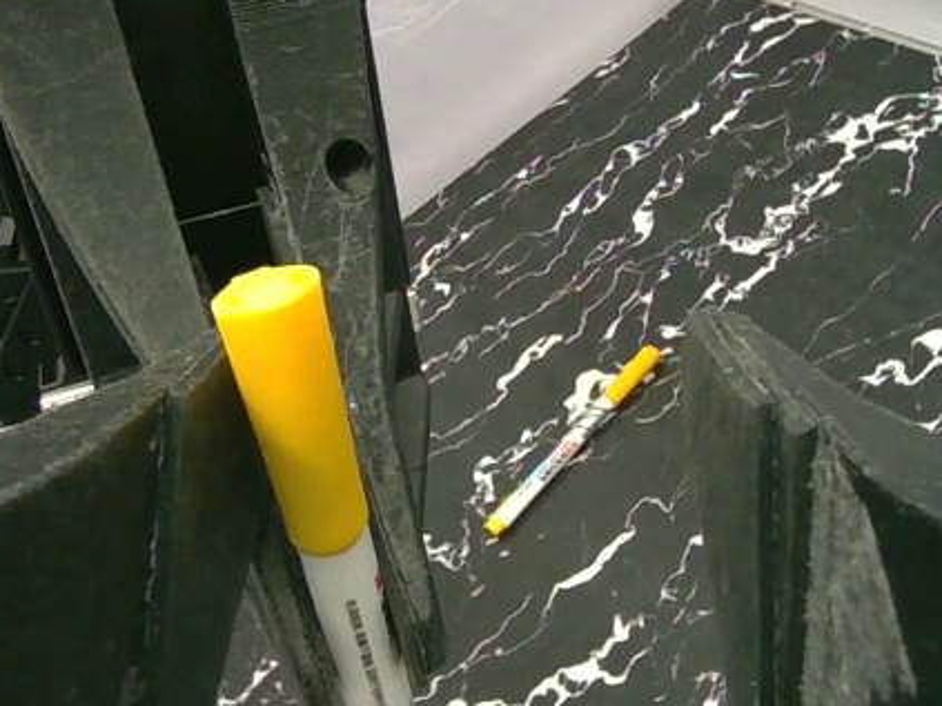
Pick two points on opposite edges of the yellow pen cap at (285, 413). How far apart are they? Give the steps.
True size ≈ 1.1 cm
Opposite edges: (250, 420), (344, 402)
Size in the image = √((344 − 250)² + (420 − 402)²) = 96 px
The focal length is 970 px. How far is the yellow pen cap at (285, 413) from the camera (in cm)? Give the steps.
Distance from the camera = focal length × true size / size in the image = 970 × 1.1 / 96 = 11.1 cm
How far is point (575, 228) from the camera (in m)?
0.69
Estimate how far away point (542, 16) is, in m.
0.81
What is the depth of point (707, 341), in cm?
13.3
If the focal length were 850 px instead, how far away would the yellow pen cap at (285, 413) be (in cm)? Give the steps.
Distance from the camera = focal length × true size / size in the image = 850 × 1.1 / 96 = 9.7 cm
